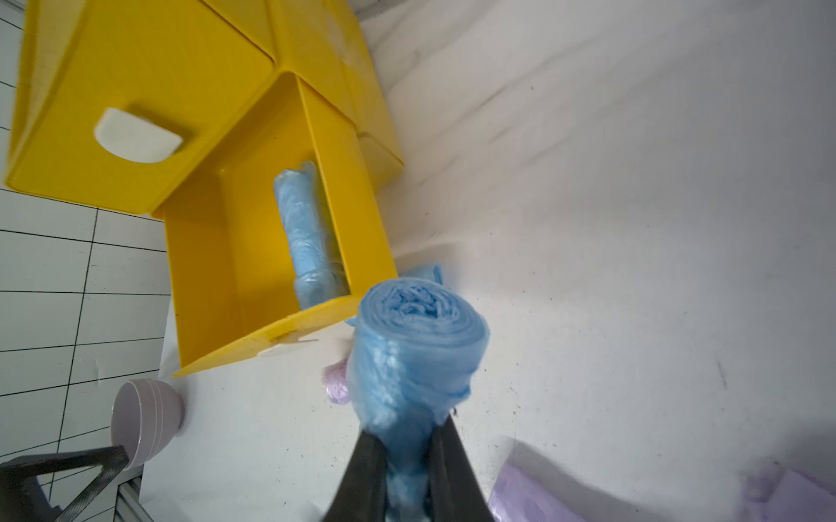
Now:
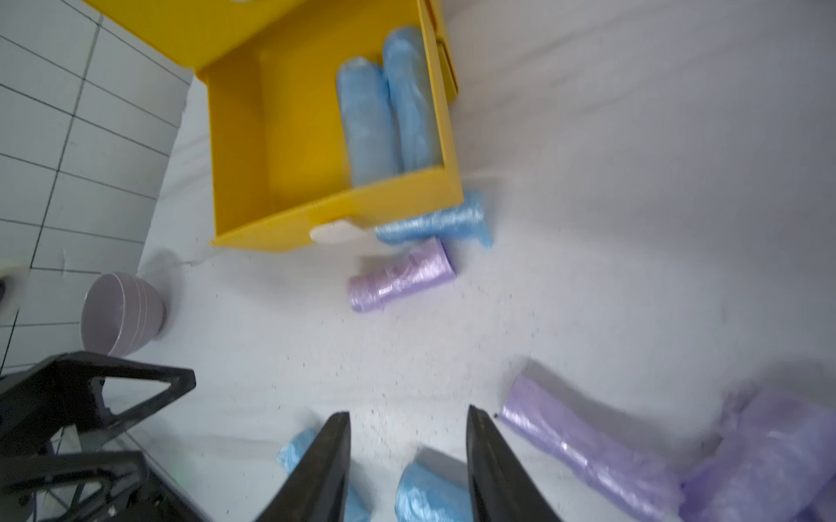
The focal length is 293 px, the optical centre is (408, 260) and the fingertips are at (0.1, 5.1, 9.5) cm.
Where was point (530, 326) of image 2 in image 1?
[511, 403]
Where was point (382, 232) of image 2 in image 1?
[347, 320]
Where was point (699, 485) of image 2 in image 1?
out of view
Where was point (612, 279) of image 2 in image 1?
[588, 341]
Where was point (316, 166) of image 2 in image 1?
[274, 269]
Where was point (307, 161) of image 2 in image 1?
[266, 264]
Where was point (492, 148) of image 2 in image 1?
[445, 213]
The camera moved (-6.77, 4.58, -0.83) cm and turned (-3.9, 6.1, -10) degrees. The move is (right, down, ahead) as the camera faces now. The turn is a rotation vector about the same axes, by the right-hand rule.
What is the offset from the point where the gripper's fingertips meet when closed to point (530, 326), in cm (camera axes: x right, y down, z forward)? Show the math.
Match in image 1: (511, 403)
Lens distortion: small
Without the rotation = (511, 403) rotated by (3.9, -6.1, 10) degrees = (452, 388)
Parallax in x = 452 - 530 = -78 px
Pixels from centre = 452 - 408 = 44 px
Depth = (focal length · move right - pixels from centre · move ahead) / parallax = (293 · (-6.77) - 44 · (-0.83)) / (-78) = (-1983.61 - (-36.52)) / (-78) = -1947.09 / (-78) = 25.0 cm
Right of the camera ≈ 10.4 cm
Down from the camera ≈ 5.2 cm
Offset = (right, down, depth) - fingertips = (10.4, 5.2, 25.0) - (0.1, 5.1, 9.5) = (10.3, 0.1, 15.5) cm
Between the fingers? no
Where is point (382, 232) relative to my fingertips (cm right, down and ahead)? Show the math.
Match in image 1: (347, 320)
Lens distortion: small
Without the rotation = (347, 320) rotated by (3.9, -6.1, 10) degrees = (306, 287)
Parallax in x = 306 - 382 = -76 px
Pixels from centre = 306 - 408 = -102 px
Depth = (focal length · move right - pixels from centre · move ahead) / parallax = (293 · (-6.77) - (-102) · (-0.83)) / (-76) = (-1983.61 - 84.66) / (-76) = -2068.27 / (-76) = 27.2 cm
Right of the camera = (x - centre x) · depth / focal length = (382 - 408) · 27.2 / 293 = -2.4 cm
Down from the camera = (y - centre y) · depth / focal length = (232 - 260) · 27.2 / 293 = -2.6 cm
Offset = (right, down, depth) - fingertips = (-2.4, -2.6, 27.2) - (0.1, 5.1, 9.5) = (-2.5, -7.7, 17.7) cm
Between the fingers? no
